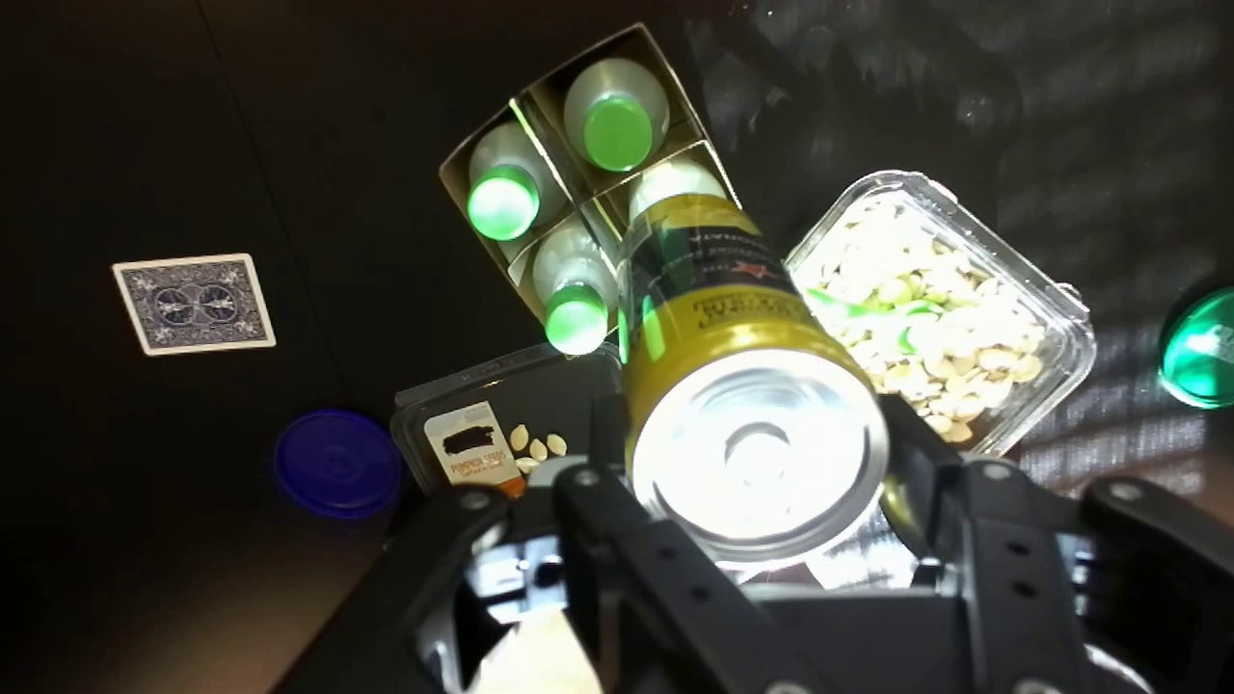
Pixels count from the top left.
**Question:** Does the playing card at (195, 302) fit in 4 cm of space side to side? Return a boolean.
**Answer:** false

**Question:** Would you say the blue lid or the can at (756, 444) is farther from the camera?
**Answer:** the blue lid

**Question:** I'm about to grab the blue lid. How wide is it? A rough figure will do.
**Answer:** 9 cm

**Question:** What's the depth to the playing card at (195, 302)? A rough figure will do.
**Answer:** 47 cm

